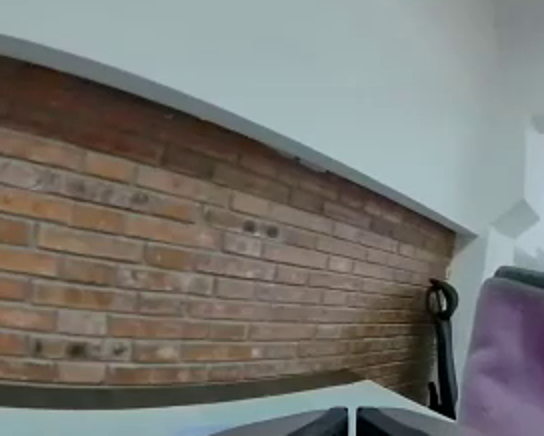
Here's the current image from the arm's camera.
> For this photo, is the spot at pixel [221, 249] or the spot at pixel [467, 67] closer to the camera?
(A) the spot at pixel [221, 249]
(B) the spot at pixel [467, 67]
(A)
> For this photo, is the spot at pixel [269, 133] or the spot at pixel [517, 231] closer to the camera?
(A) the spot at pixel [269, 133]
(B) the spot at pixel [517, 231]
(A)
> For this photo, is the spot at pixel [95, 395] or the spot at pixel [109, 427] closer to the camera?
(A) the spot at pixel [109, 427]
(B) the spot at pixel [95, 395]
(A)
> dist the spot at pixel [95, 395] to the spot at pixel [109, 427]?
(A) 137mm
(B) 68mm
(A)
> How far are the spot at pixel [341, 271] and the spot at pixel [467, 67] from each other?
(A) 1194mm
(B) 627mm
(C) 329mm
(A)
